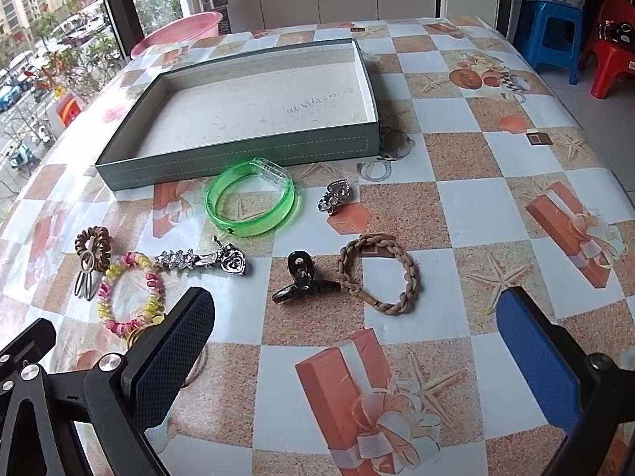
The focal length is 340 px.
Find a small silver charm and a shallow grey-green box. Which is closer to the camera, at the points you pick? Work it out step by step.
Small silver charm: at (337, 193), depth ≈ 26.2 cm
Shallow grey-green box: at (295, 104), depth ≈ 35.9 cm
Comparison: 26.2 < 35.9
Closer to the camera: small silver charm
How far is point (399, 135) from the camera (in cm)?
31.7
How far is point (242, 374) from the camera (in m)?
0.172
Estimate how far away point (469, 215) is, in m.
0.245
